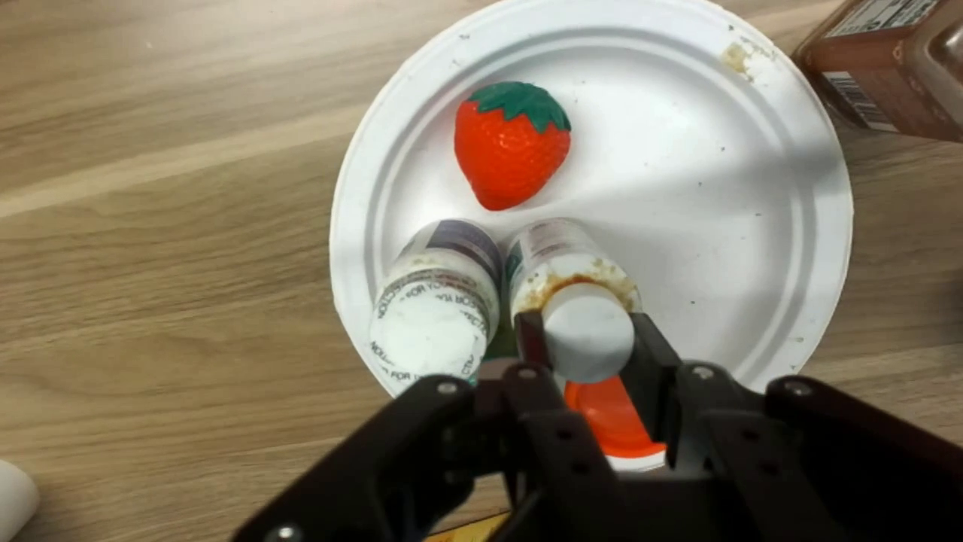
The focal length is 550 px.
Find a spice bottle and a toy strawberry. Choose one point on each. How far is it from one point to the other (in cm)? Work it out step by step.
Spice bottle: at (892, 68), depth ≈ 16.1 cm
Toy strawberry: at (511, 147), depth ≈ 19.7 cm
Difference across the image ≈ 11.0 cm
Depth difference = 19.7 - 16.1 = 3.6 cm
Distance = sqrt(difference across the image^2 + depth difference^2) = sqrt(11.0^2 + 3.6^2) = 11.6 cm
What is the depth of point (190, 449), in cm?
31.2
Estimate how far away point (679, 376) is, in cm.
12.7
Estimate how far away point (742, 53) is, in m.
0.20
